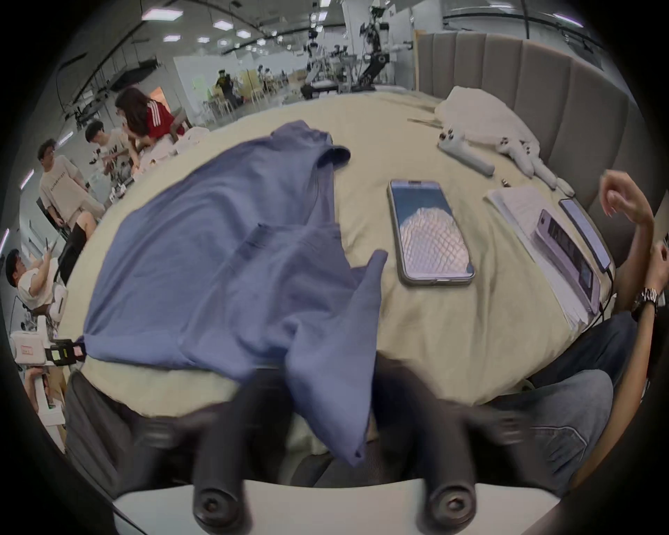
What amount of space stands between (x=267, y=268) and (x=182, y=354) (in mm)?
112

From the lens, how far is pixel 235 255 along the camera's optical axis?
0.635 ft

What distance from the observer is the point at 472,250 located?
0.17 meters

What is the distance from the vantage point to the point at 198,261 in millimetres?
212

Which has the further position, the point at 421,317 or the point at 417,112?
the point at 417,112

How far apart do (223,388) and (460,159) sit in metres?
0.45

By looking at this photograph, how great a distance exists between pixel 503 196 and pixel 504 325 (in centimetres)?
19.3

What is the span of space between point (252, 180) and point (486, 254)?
0.35m

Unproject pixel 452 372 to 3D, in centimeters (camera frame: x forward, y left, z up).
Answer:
(11.8, -8.8, -7.8)

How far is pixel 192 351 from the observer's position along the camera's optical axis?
0.409ft

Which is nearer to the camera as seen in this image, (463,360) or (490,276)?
(463,360)

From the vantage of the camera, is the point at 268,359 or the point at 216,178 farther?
the point at 216,178

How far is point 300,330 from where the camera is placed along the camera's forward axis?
0.384ft

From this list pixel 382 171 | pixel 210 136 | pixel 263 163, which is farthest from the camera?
pixel 210 136

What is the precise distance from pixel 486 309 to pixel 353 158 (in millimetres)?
286

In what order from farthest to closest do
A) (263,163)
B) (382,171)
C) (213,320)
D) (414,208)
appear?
(263,163) > (382,171) > (414,208) > (213,320)

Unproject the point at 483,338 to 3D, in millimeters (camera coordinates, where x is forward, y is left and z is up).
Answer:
(127, -122, -57)

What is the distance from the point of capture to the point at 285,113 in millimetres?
596

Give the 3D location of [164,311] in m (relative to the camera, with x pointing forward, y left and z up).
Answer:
(0.175, 0.203, -0.052)

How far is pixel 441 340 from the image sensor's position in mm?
133

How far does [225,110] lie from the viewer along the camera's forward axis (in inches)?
158.95

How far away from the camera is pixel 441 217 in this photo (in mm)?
195

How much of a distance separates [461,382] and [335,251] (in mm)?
154
